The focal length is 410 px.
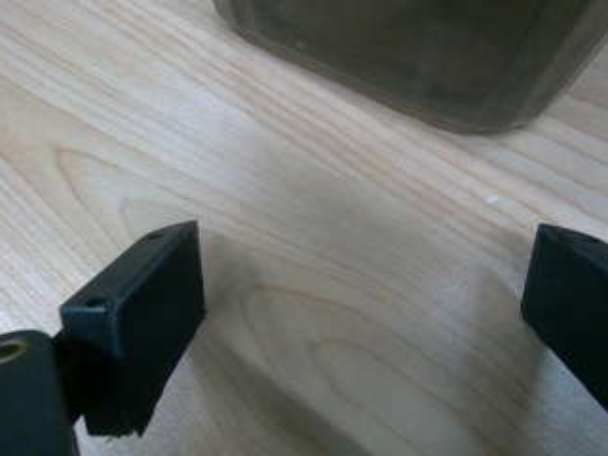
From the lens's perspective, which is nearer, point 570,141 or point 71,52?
point 570,141

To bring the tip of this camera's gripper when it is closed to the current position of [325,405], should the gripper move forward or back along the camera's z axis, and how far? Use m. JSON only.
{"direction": "back", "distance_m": 0.021}

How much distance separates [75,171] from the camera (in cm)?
12.4

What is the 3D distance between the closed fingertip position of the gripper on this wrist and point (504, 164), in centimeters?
5.2

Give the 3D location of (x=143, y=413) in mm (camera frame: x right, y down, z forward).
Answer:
(-26, 30, 67)

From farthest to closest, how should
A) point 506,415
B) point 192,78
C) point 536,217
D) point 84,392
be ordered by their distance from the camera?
point 192,78, point 536,217, point 506,415, point 84,392

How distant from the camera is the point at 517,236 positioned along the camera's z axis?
107 mm

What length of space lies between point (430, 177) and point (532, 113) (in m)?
0.036

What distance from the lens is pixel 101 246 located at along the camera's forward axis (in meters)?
0.112

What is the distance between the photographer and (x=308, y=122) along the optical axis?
12.9 cm

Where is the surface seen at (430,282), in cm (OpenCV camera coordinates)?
(3.2, 1.4, 10.3)

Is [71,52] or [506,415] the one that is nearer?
[506,415]

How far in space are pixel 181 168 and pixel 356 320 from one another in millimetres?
67

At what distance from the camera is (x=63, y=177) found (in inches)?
4.84

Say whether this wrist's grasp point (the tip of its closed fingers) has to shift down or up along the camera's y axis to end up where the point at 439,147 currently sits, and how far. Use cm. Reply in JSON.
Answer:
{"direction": "up", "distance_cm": 3.1}

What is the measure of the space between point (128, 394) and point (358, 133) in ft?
0.306

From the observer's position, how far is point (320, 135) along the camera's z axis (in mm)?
126

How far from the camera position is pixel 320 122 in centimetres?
12.9

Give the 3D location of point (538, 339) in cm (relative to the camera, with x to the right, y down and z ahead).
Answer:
(5.5, 2.6, 9.5)

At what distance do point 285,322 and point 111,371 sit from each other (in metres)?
0.045

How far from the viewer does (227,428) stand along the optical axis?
0.089 metres

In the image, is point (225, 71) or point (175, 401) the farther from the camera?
point (225, 71)

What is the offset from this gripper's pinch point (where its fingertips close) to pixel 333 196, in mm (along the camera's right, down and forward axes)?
(-6, -15, 4)

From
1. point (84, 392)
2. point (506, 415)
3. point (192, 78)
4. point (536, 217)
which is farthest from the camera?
point (192, 78)

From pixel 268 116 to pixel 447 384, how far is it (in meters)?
0.091

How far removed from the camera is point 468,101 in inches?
4.49

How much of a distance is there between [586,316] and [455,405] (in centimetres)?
3.4
